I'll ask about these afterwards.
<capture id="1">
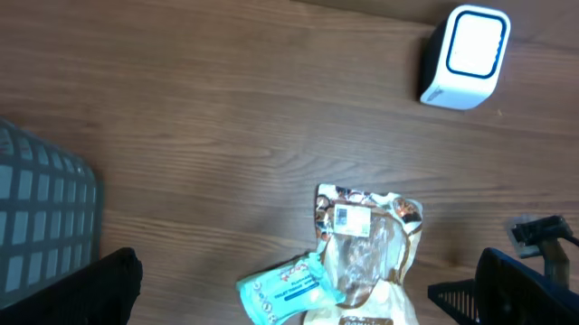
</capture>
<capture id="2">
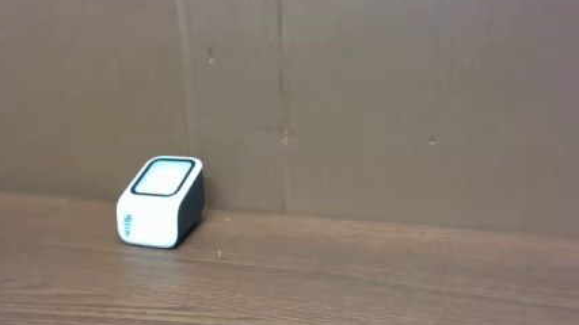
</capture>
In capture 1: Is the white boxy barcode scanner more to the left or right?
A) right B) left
A) right
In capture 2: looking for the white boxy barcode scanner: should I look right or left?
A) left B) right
A) left
